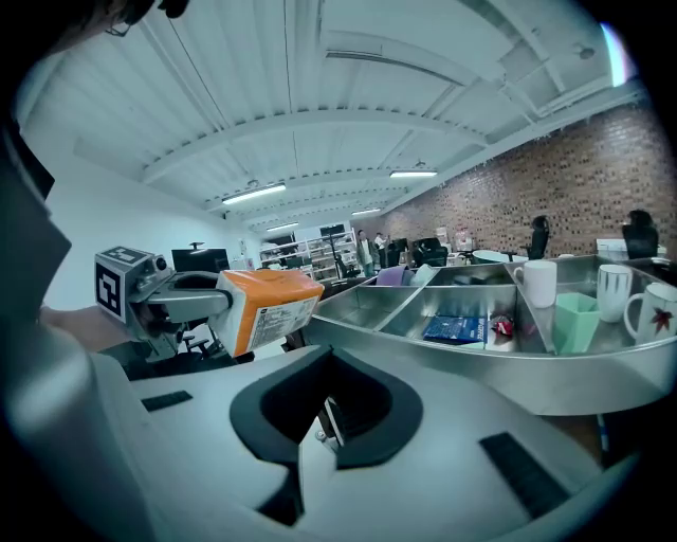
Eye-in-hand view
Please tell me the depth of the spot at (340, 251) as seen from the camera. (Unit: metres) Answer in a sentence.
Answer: That's 4.54 m.
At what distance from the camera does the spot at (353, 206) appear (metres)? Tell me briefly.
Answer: About 4.54 m from the camera.
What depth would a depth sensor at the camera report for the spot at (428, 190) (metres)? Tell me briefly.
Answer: About 3.74 m.
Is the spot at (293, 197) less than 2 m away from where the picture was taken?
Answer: No.
